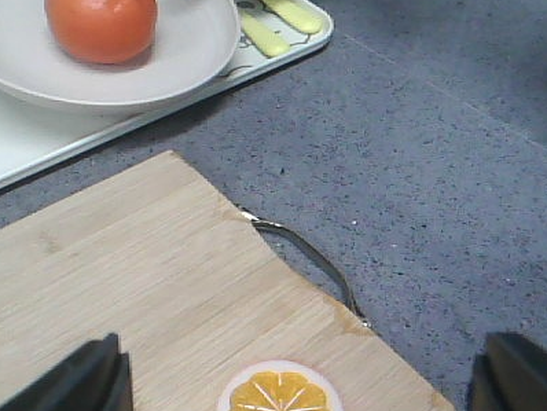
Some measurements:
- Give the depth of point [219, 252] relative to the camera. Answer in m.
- ~0.377 m
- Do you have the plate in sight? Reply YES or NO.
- YES
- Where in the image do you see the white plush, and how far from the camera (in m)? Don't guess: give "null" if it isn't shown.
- null
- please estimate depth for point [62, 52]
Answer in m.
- ~0.510 m
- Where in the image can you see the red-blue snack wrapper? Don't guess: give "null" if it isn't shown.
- null
